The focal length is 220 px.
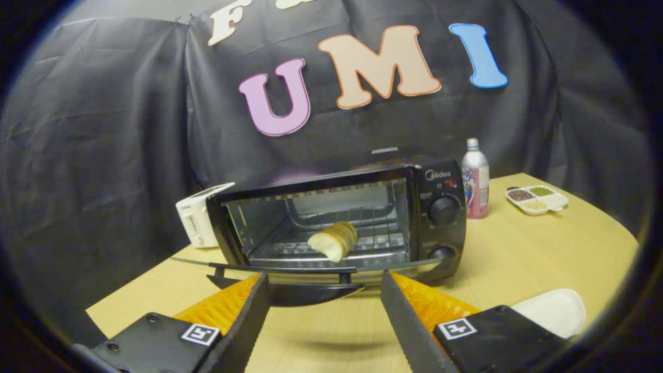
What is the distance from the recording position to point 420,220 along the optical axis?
9.44 inches

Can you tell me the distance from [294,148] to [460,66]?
653 mm

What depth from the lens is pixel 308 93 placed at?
0.687m

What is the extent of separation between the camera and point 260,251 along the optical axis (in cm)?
35.0

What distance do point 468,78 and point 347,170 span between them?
60.9 cm

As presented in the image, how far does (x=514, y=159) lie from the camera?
0.572m

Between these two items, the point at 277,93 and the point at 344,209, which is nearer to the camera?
the point at 344,209

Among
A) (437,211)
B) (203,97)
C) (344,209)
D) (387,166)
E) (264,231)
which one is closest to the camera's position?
(437,211)

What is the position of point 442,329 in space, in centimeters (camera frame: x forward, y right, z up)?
(6.3, 4.4, -6.4)

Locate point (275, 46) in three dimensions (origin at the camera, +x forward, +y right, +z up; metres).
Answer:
(0.669, -0.208, 0.606)

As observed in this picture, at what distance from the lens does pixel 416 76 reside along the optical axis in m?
0.575

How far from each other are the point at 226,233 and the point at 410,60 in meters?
0.711

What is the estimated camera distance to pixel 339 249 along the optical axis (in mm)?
295

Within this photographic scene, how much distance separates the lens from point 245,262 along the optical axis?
0.314 metres

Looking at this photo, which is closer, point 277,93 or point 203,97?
point 277,93

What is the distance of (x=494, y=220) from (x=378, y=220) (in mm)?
271

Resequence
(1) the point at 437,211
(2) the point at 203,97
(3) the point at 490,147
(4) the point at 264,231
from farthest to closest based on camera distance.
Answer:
1. (2) the point at 203,97
2. (3) the point at 490,147
3. (4) the point at 264,231
4. (1) the point at 437,211

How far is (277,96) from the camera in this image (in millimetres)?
736

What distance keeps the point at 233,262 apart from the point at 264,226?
0.096 meters

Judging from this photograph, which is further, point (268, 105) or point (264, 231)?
point (268, 105)

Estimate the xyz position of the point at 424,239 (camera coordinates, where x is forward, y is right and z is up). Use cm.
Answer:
(24.6, 11.1, -7.2)

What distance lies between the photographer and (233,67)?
751mm

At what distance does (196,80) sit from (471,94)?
1.144 metres
